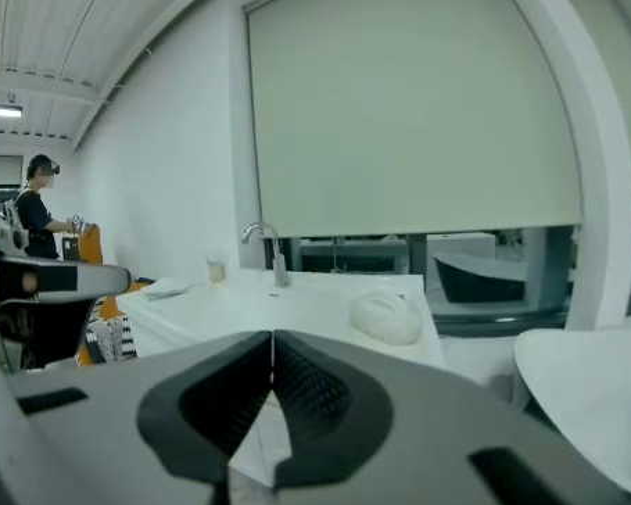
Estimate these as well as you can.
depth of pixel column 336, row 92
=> 81.0 cm.
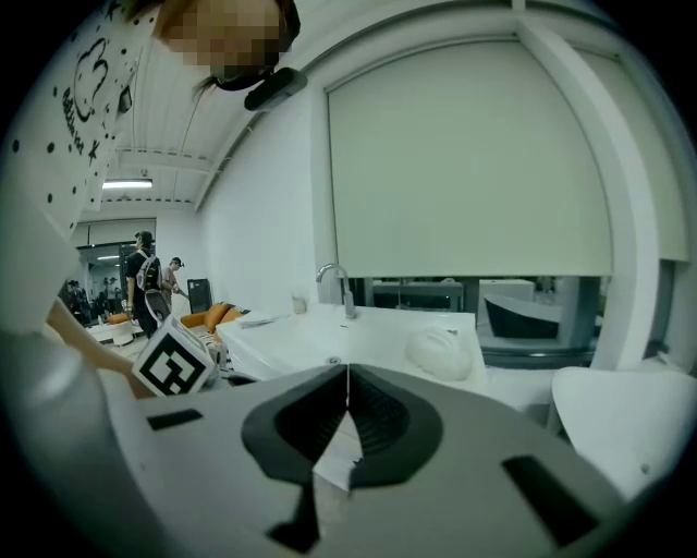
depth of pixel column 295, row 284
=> 103.7 cm.
